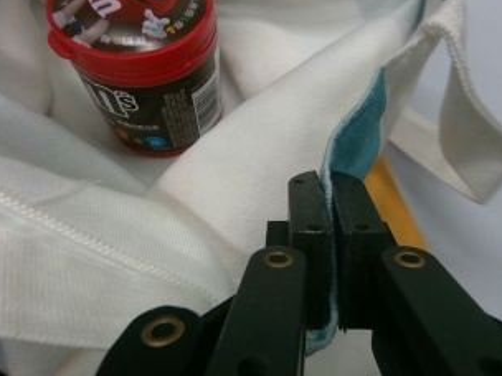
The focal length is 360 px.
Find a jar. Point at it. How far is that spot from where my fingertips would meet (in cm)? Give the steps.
Where the fingertips would meet: at (320, 198), depth ≈ 11.2 cm
Jar: at (136, 58), depth ≈ 13.0 cm
Forward = object depth − fingertip depth = 13.0 − 11.2 = 1.8 cm
Right of the fingertips ≈ -6.5 cm
Down from the fingertips ≈ -5.0 cm
Total distance = √(forward² + right² + down²) = √(1.8² + (-6.5)² + (-5.0)²) = 8.4 cm
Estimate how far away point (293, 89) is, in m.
0.138
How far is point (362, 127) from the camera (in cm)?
12.1
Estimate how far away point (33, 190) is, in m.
0.091
